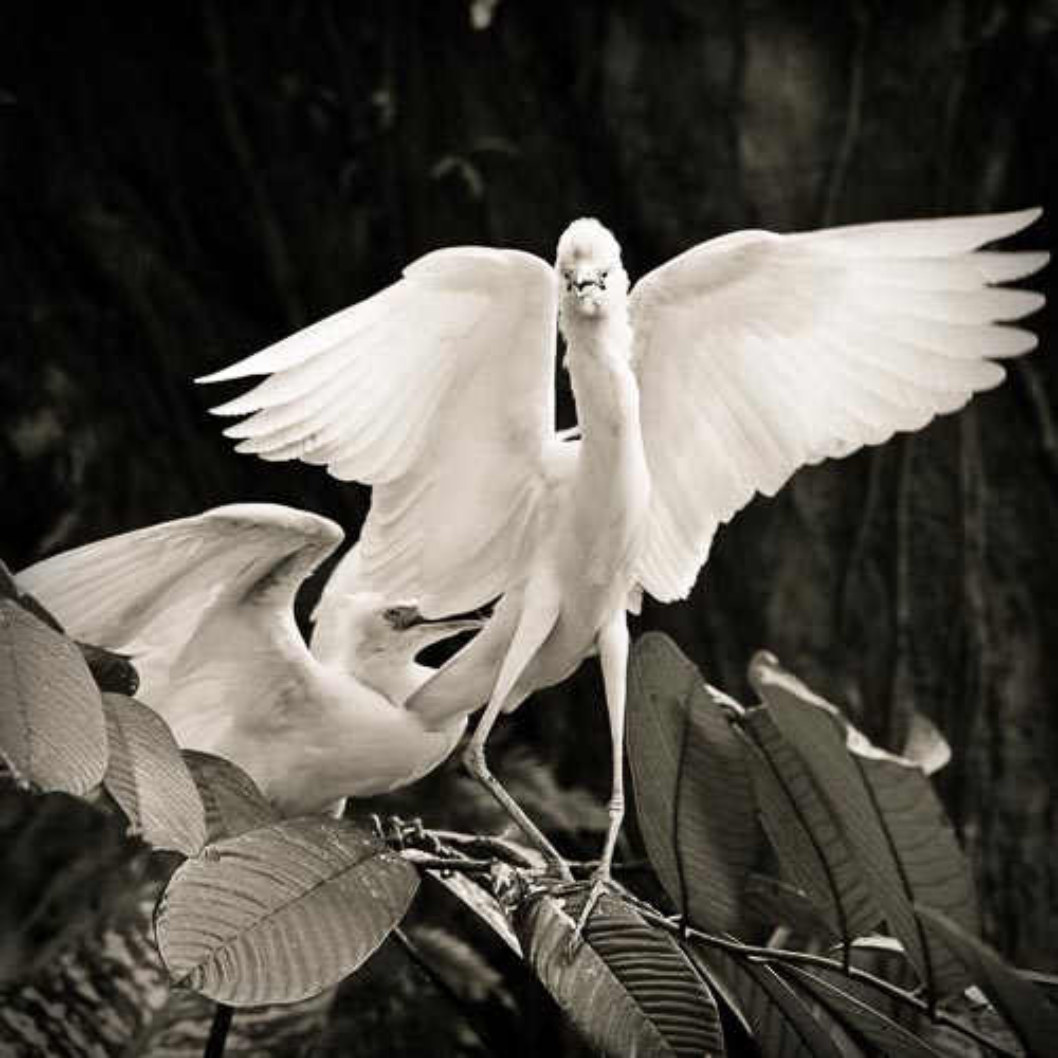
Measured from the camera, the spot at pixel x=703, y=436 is 9.2 ft away.
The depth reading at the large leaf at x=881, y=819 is 7.1 ft.
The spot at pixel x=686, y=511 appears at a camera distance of 9.3 ft.
